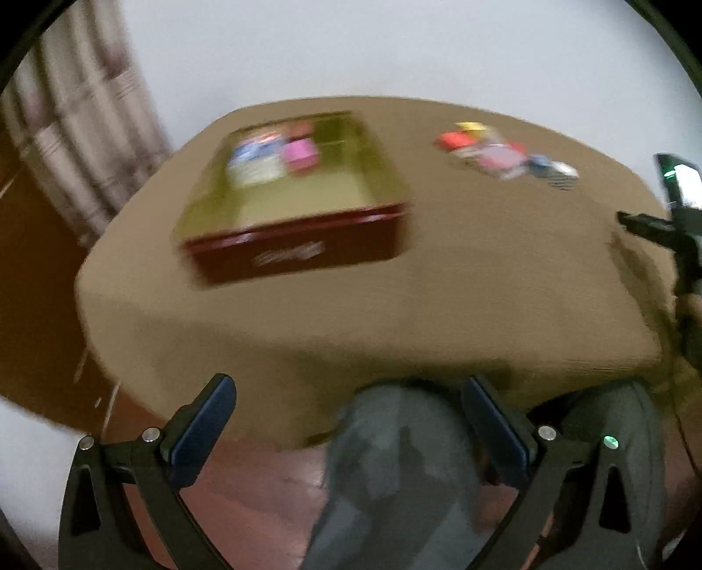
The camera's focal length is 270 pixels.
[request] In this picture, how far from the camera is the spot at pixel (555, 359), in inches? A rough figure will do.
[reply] Maybe 5 in.
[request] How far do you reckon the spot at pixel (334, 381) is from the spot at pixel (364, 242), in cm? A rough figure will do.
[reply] That's roughly 10 cm.
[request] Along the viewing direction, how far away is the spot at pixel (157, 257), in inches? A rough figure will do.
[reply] Close to 8 in.
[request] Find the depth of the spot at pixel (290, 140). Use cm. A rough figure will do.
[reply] About 29 cm from the camera.
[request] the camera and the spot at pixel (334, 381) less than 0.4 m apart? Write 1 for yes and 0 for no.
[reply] 1
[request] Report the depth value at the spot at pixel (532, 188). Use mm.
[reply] That's 247 mm.
